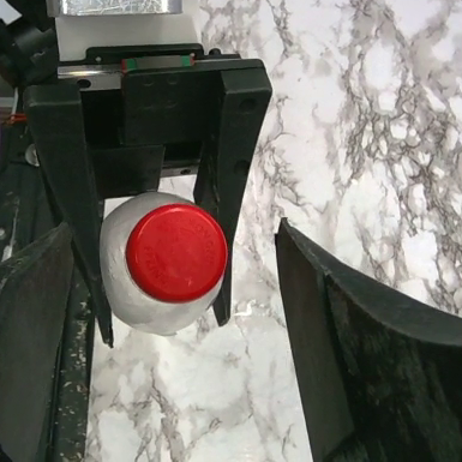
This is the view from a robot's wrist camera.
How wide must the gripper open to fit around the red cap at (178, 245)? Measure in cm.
3.1 cm

